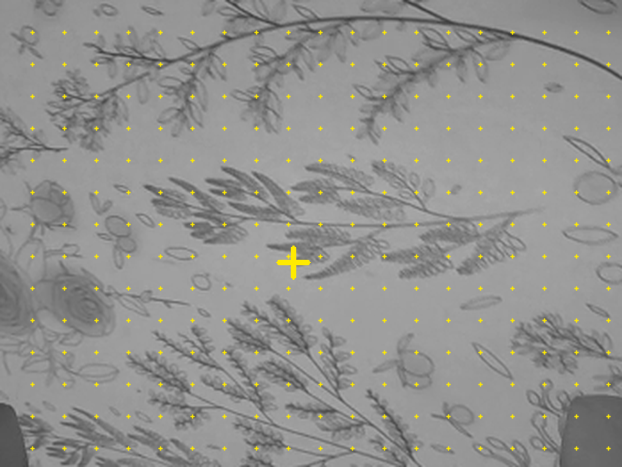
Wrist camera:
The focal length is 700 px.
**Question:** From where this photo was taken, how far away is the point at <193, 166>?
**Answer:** about 198 millimetres

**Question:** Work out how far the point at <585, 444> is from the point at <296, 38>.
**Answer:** about 113 millimetres

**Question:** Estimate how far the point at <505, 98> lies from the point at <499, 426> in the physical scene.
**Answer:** about 98 millimetres

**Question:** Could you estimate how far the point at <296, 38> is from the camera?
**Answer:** about 168 millimetres

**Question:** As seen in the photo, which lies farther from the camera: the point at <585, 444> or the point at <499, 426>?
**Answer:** the point at <499, 426>

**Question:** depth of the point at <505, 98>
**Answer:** about 157 millimetres

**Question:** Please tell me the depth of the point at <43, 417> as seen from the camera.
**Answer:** about 290 millimetres

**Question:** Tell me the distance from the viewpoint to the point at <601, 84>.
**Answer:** about 149 millimetres

